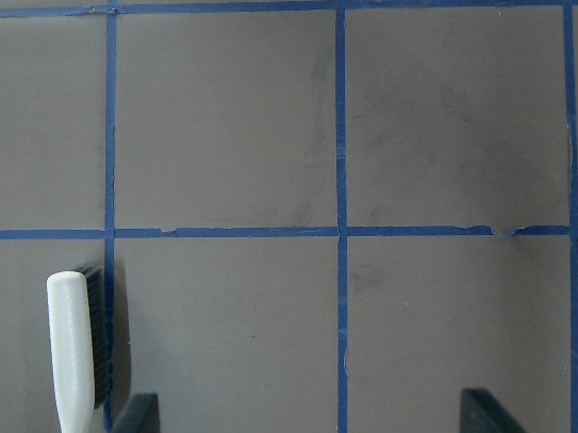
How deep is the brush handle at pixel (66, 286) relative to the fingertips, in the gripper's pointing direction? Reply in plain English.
Something like 301 mm.
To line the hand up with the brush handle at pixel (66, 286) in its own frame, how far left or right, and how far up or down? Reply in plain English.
Move the gripper 205 mm left and 29 mm down.
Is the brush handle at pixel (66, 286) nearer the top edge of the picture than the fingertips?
Yes.
